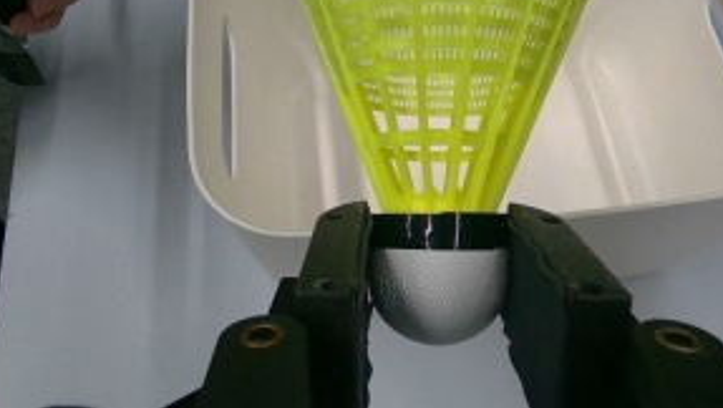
Prompt: I want to know how far point (x=303, y=94) is from the camera.
Response: 35.7cm, roughly.

Prompt: I want to know how far point (x=343, y=185) is from the camera.
Response: 33.9cm, roughly.

Prompt: I want to know how far point (x=293, y=149) is from the camera.
Response: 33.8cm, roughly.

Prompt: I want to know how far point (x=396, y=273) is from the camera.
Response: 9.1cm, roughly.

Prompt: I want to know how far point (x=580, y=263) is from the camera.
Response: 7.8cm, roughly.

Prompt: I want to know how far point (x=401, y=389) is from the camera.
Response: 29.9cm, roughly.

Prompt: How far away from the viewer does point (x=590, y=64) sit?
Response: 36.7cm.

